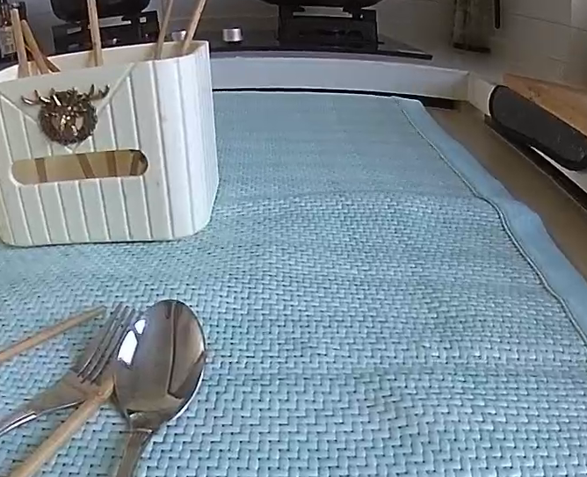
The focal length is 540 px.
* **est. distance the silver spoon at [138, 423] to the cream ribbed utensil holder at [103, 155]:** 19cm
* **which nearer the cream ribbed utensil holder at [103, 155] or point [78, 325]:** Point [78, 325]
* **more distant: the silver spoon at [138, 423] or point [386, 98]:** Point [386, 98]
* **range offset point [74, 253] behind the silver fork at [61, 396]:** 12cm
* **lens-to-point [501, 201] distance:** 44cm
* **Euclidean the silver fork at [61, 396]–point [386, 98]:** 66cm
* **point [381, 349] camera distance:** 26cm
